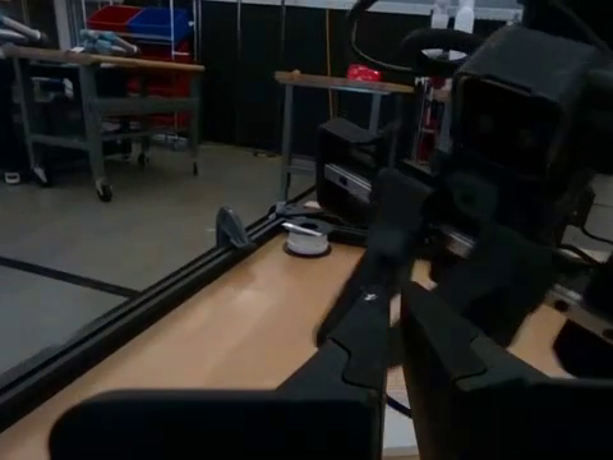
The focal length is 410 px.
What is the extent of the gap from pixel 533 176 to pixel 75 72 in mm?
3673

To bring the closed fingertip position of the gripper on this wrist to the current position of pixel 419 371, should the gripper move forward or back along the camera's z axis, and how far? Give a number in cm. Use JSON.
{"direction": "back", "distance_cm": 3.0}

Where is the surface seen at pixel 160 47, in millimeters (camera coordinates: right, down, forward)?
(-1464, -1841, 4350)

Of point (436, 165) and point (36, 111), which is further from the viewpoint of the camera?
point (36, 111)

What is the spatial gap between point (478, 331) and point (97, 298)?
1.965 meters

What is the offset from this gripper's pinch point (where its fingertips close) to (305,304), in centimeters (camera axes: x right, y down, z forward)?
(-2.1, 5.8, 32.5)

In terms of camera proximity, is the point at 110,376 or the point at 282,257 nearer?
the point at 110,376

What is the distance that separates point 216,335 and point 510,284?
28.1 centimetres

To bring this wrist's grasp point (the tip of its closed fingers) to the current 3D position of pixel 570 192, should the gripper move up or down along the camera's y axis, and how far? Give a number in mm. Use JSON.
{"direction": "up", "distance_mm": 36}

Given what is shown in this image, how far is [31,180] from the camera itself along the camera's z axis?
3.290 metres

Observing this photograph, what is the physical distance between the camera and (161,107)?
11.532 feet

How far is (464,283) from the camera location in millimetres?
153

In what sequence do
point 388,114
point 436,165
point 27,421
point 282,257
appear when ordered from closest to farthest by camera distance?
point 436,165 → point 27,421 → point 282,257 → point 388,114

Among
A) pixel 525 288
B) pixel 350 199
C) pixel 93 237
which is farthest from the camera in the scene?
pixel 93 237

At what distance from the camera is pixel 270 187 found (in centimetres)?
362.1

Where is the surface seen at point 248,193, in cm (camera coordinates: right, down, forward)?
(-45.2, -28.9, 336.9)

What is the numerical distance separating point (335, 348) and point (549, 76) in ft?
0.457

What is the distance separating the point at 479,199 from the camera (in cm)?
17.4

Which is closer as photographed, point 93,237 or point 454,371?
point 454,371

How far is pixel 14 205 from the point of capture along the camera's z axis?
2796mm

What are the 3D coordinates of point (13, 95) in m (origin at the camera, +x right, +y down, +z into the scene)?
(-2.031, -0.940, 3.099)

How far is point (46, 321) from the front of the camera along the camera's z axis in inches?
64.62

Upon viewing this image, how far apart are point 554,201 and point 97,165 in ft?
10.943

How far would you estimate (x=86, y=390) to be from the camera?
0.307 meters

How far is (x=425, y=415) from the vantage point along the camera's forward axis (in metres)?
0.074

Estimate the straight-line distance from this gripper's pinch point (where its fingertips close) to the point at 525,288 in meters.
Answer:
0.079

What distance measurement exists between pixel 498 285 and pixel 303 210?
52.2 cm
